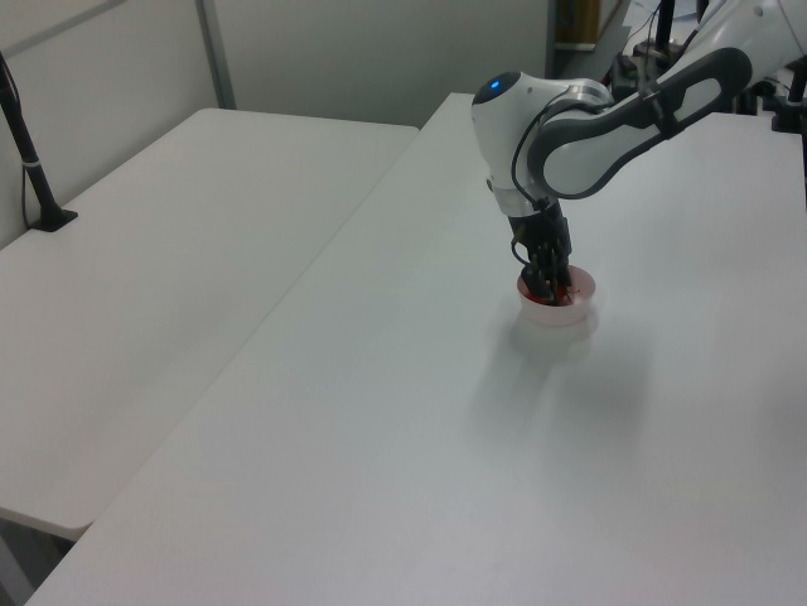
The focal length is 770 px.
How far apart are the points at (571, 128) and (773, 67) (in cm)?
22.2
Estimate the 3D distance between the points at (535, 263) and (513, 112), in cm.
22.6
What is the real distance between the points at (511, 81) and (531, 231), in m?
0.212
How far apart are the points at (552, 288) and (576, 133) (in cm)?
30.1
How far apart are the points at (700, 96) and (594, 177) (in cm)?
14.0
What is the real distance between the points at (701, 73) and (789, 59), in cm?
10.5
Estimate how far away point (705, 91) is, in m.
0.829
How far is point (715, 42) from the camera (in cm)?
82.0
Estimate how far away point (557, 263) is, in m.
1.170
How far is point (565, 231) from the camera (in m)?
1.158
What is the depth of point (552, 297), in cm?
113.6
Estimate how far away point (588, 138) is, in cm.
87.2
